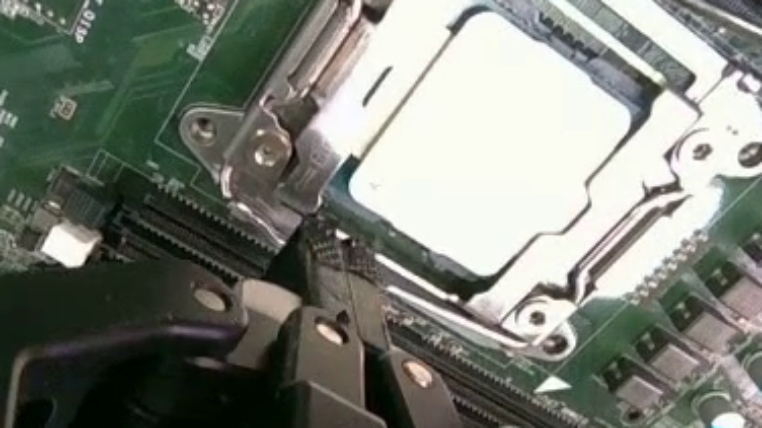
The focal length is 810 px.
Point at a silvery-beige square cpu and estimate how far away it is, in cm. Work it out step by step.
Position in the image: (501, 143)
Endpoints: (426, 246), (565, 59)
Size in pixels = sqrt((565 - 426)^2 + (246 - 59)^2) = 233 px
True size: about 4.3 cm
Distance from the camera = focal length * true size / size in pixels = 810 * 4.3 / 233 = 14.9 cm
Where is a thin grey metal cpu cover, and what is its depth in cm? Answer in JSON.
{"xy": [677, 122], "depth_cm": 14.9}
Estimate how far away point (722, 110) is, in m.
0.151
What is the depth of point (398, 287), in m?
0.177
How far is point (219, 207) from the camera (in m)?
0.170
